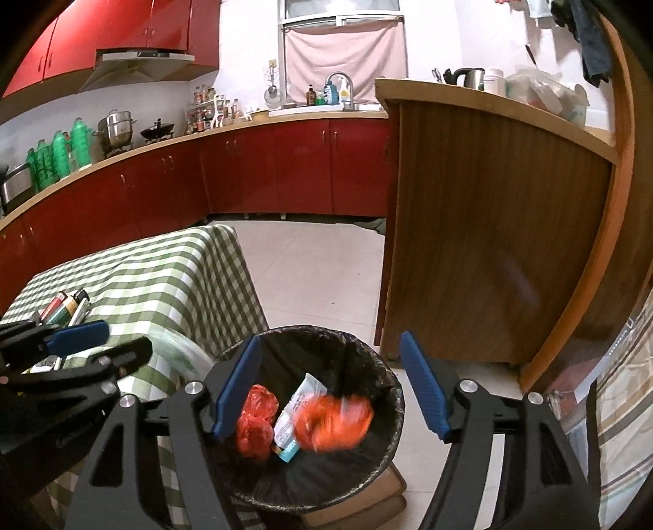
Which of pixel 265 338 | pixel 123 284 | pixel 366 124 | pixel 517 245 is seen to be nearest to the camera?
pixel 123 284

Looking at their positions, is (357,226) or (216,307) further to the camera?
(357,226)

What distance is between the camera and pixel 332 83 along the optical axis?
1634 millimetres

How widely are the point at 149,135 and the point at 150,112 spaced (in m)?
0.354

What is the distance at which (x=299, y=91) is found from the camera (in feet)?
5.772

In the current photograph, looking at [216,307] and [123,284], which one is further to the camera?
[216,307]

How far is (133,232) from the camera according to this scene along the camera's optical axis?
1166 mm

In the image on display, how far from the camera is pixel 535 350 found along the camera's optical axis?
586mm

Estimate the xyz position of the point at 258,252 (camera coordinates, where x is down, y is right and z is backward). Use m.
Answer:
(-0.133, -0.431, -1.462)

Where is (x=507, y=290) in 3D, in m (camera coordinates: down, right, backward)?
(0.041, 0.445, -0.517)

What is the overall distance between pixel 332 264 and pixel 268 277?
13.35 inches

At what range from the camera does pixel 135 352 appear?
4.22 inches

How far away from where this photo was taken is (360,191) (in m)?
1.574

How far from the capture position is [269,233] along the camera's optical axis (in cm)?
166.8

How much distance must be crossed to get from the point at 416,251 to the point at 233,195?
1.669 metres

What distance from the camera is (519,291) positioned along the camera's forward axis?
50.6cm

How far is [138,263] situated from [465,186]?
55.5 cm
